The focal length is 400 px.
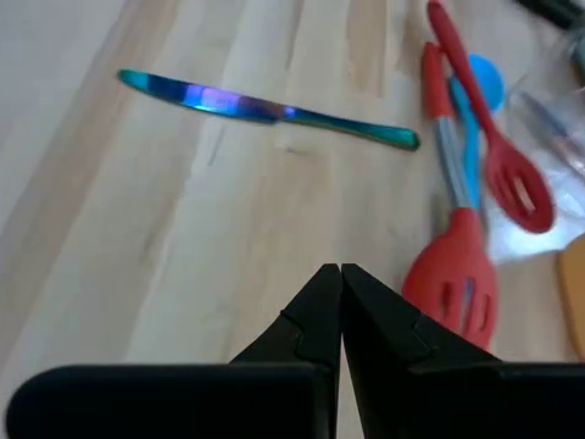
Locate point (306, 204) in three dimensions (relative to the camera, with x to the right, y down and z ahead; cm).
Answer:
(1.0, -1.0, 26.1)

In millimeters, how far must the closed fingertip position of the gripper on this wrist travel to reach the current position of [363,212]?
173

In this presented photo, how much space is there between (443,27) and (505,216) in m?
0.200

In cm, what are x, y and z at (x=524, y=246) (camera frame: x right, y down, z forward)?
(19.9, 2.3, 32.8)

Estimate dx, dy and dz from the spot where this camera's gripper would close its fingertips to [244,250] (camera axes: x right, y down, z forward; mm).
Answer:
(-43, -1, 121)

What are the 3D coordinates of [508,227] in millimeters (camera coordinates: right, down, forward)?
(186, 7, 331)

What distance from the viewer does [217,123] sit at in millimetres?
263

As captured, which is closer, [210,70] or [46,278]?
[46,278]

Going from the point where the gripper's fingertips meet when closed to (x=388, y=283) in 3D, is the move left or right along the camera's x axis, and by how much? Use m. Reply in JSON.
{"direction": "right", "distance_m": 0.047}

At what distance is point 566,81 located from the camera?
0.510m

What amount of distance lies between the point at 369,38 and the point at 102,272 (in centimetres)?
31.5

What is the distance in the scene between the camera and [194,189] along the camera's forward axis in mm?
235

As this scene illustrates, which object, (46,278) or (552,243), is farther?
(552,243)

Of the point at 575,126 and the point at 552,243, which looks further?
the point at 575,126

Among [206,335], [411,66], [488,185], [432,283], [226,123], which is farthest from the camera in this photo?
[411,66]

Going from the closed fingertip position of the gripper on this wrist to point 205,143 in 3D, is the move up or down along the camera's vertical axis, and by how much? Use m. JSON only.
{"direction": "up", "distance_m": 0.066}

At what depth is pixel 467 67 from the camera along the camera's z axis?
366mm

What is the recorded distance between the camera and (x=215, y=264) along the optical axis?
0.721 feet

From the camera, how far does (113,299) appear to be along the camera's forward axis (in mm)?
193

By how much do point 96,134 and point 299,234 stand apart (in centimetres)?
12.9

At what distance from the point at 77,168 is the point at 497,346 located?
0.289 meters

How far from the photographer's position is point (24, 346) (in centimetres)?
17.1

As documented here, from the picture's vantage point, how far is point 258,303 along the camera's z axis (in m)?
0.219

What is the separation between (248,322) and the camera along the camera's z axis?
212 mm

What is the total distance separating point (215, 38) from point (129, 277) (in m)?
0.191

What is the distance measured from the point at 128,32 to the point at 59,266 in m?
0.166

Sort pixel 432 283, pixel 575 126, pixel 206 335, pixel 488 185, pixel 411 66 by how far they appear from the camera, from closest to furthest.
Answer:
pixel 206 335
pixel 432 283
pixel 488 185
pixel 411 66
pixel 575 126
